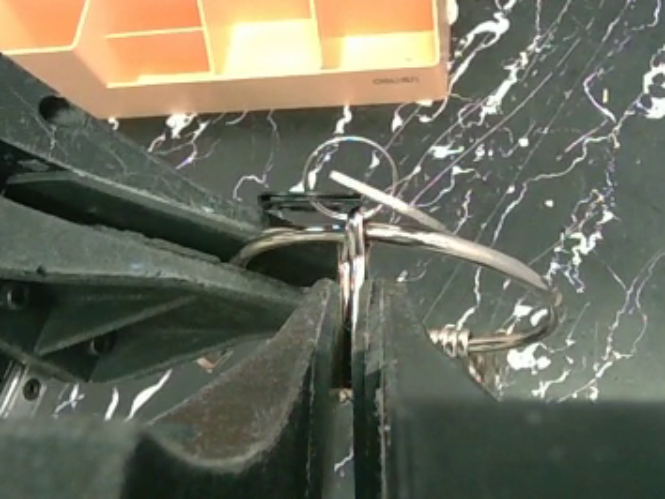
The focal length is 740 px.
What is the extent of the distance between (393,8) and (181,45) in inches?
6.11

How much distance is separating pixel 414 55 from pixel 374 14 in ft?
0.135

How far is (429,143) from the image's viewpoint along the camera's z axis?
0.505 m

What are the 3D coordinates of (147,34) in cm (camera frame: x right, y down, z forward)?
(-13.1, -15.3, 52.9)

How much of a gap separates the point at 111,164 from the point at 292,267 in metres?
0.049

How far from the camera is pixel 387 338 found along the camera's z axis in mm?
108

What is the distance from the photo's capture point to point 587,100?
485mm

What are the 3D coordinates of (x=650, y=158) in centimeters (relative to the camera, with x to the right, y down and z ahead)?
(20.5, -5.8, 45.7)

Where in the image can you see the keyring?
[350, 244]

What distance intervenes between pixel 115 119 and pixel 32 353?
424mm

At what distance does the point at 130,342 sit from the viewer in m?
0.210

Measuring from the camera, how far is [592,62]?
1.622ft

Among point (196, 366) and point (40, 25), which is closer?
point (196, 366)

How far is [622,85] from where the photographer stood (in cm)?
48.2

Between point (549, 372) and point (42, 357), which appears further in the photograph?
point (549, 372)

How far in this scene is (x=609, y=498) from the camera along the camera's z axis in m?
0.037

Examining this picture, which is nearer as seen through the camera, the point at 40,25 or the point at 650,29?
the point at 650,29

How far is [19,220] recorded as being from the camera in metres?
0.164
